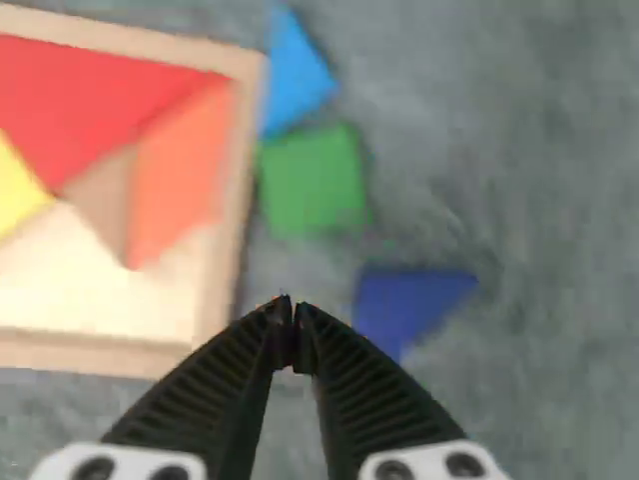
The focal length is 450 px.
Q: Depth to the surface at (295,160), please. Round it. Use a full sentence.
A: The surface at (295,160) is at a depth of 6 inches.
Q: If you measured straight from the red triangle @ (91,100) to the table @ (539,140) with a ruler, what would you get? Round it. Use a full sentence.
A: Measured in 3D, the distance from the red triangle @ (91,100) to the table @ (539,140) is 6 inches.
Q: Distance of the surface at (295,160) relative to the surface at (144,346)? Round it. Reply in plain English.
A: Straight-line distance, the surface at (144,346) to the surface at (295,160): 3 inches.
